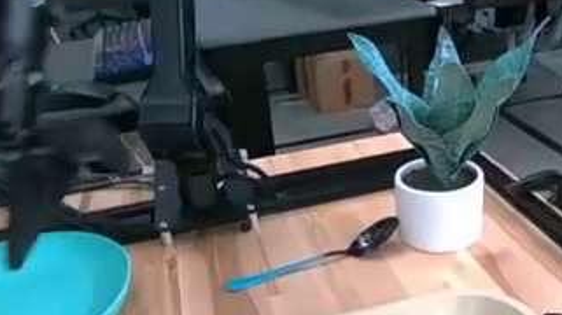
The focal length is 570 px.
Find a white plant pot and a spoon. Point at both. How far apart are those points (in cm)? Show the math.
White plant pot: at (440, 214), depth ≈ 59.7 cm
Spoon: at (377, 233), depth ≈ 63.6 cm
Difference in the image plane ≈ 6.8 cm
Depth difference = 63.6 - 59.7 = 3.9 cm
Straight-line distance = √(difference in the image plane² + depth difference²) = √(6.8² + 3.9²) = 7.8 cm
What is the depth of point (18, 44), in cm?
35.2
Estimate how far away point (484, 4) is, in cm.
217.2
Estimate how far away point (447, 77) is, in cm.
52.1
